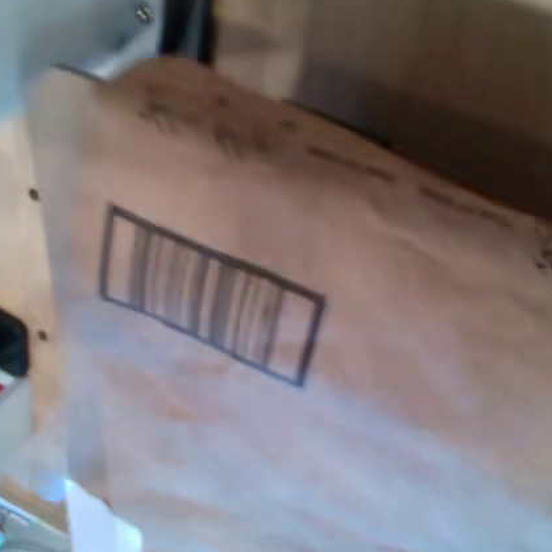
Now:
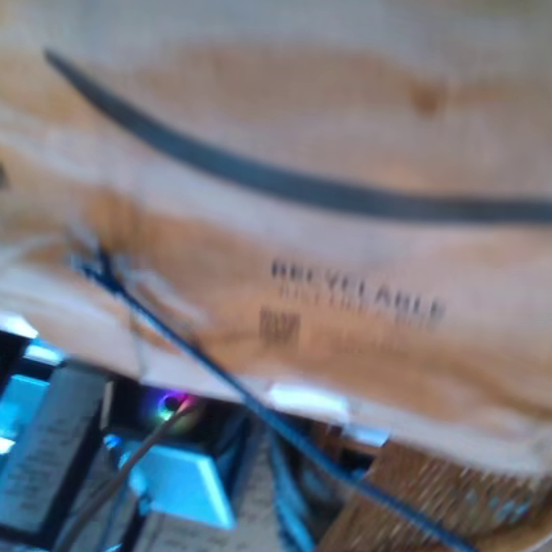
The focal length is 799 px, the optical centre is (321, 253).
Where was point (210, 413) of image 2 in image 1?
out of view
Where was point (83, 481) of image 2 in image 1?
out of view
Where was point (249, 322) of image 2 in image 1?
out of view
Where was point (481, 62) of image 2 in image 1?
out of view
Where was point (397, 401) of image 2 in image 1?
out of view
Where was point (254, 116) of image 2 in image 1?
out of view
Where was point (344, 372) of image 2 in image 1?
out of view
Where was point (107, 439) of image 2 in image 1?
out of view
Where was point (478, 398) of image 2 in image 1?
out of view
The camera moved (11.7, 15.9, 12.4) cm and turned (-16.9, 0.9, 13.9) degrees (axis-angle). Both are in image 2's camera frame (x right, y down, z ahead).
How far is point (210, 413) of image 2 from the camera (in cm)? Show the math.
In image 1: out of view, so can't triangulate
Depth by eye ≈ 180.6 cm
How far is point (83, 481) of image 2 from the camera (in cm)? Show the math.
In image 1: out of view, so can't triangulate
Depth by eye ≈ 176.8 cm
